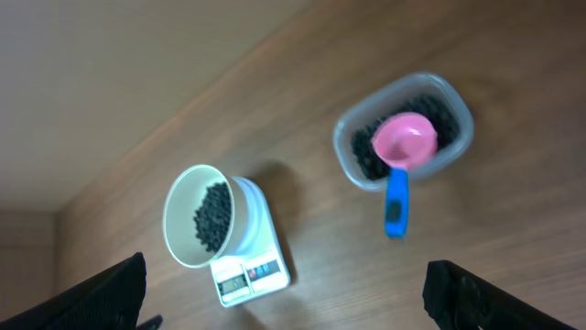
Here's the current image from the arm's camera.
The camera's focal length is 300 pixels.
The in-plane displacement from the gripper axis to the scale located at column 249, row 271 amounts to 7.2 cm left and 31.0 cm down.
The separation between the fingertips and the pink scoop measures 34.1 cm.
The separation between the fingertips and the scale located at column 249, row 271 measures 45.0 cm.
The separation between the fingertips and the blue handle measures 27.9 cm.
